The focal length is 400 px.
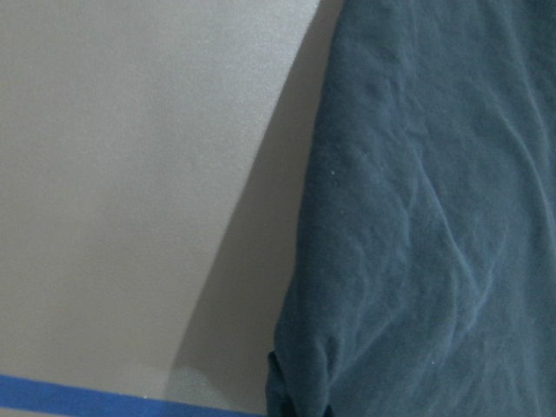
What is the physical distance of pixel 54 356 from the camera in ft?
0.438

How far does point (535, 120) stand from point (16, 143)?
0.255m

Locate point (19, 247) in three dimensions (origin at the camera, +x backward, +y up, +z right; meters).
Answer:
(-0.127, -0.011, -0.081)

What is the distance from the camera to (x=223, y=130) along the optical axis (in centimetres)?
15.8

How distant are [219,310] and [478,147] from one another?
0.159 metres

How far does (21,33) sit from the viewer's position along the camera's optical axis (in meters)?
0.123

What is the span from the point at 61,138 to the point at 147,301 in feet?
0.206

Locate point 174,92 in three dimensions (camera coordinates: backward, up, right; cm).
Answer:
(-14.7, 4.3, -3.8)

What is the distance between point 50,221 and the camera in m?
0.130

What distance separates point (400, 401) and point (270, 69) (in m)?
0.164

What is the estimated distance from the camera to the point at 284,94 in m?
0.170

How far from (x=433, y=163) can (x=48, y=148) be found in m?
0.166

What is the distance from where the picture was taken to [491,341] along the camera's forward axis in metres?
0.231

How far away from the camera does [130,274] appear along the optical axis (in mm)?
144

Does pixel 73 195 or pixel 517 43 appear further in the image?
pixel 517 43

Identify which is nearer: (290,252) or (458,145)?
(290,252)

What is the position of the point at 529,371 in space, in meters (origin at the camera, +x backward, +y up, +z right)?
(-0.255, -0.102, 0.159)

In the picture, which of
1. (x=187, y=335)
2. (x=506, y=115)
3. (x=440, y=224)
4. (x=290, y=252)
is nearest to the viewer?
(x=187, y=335)

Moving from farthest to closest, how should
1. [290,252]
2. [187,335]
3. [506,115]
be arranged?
[506,115]
[290,252]
[187,335]

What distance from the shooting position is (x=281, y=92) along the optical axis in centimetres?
16.9

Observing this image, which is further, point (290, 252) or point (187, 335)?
point (290, 252)

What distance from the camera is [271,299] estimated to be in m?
0.173

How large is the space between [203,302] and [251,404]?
0.169 ft
